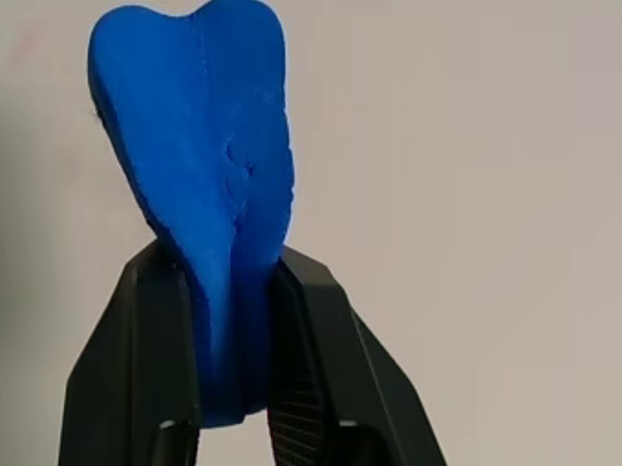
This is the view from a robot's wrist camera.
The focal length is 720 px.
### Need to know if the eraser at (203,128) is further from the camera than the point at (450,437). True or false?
False.

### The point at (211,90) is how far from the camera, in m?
0.117 metres.

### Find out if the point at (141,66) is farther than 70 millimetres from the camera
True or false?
True.

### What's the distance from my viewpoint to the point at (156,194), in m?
0.110 metres.

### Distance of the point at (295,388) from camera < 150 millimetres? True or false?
True.

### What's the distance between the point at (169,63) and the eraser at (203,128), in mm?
12 millimetres.

